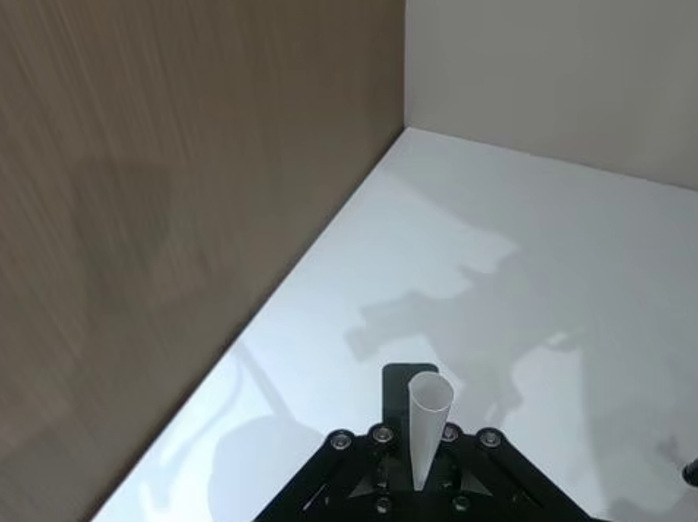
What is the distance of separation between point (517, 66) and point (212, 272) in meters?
0.42

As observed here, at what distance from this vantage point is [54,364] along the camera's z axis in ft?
1.09

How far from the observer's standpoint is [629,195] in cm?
64.4

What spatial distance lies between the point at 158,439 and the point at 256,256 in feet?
0.54

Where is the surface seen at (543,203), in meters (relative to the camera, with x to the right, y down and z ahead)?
(0.219, -0.064, 0.634)

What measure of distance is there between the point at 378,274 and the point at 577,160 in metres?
0.31

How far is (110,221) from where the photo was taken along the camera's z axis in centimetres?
34.0

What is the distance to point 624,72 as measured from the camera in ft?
1.93

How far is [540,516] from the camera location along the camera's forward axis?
13.3 cm

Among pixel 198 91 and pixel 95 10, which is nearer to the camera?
pixel 95 10

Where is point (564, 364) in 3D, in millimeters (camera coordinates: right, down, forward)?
(179, 87, 469)

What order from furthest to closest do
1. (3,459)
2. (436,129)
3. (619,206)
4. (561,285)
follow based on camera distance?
(436,129) → (619,206) → (561,285) → (3,459)

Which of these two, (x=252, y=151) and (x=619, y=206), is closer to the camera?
(x=252, y=151)

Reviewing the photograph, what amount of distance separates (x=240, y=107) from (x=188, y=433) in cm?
24.4

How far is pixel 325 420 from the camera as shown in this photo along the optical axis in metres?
0.44

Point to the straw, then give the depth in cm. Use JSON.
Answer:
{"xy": [429, 415], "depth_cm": 15.5}

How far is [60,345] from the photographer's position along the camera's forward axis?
1.096 ft

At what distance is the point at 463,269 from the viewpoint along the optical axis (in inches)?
21.97
